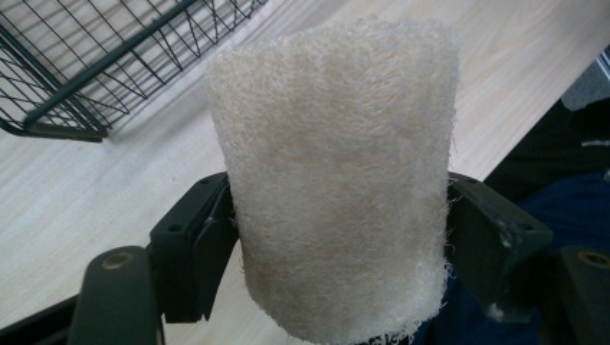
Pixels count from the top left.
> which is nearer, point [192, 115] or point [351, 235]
point [351, 235]
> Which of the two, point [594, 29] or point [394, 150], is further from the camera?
point [594, 29]
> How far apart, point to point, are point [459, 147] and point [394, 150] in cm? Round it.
20
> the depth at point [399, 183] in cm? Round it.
7
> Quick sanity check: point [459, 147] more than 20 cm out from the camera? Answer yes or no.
yes
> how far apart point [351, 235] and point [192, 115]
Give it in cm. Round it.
15
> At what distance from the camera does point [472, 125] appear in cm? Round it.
24
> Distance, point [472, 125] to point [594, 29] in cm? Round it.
14
